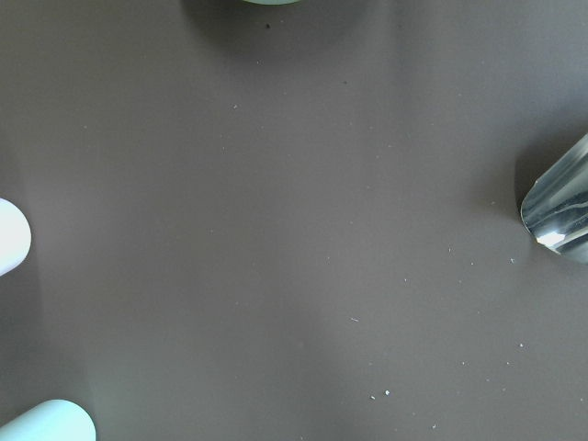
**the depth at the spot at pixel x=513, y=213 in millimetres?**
295

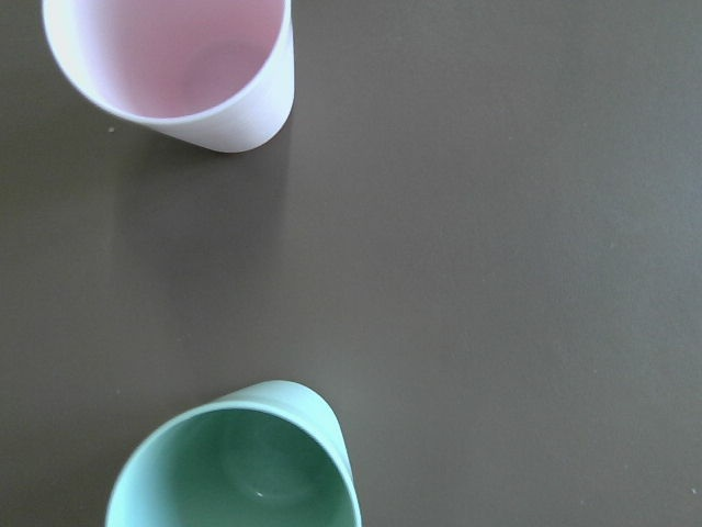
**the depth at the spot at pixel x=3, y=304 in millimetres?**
236

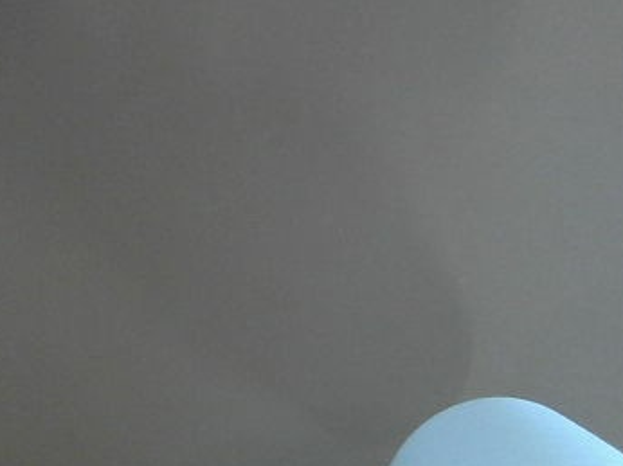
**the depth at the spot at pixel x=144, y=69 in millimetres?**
230

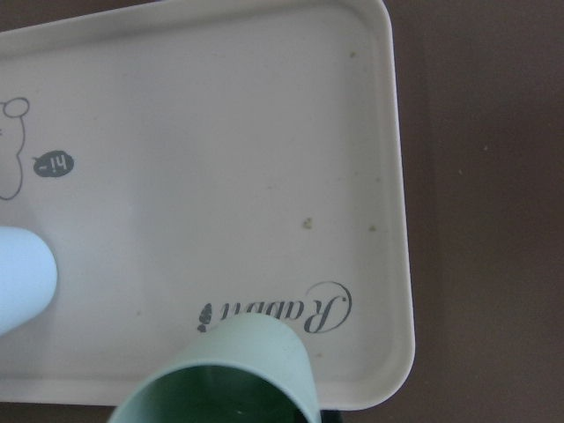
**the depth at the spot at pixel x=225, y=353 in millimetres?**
169

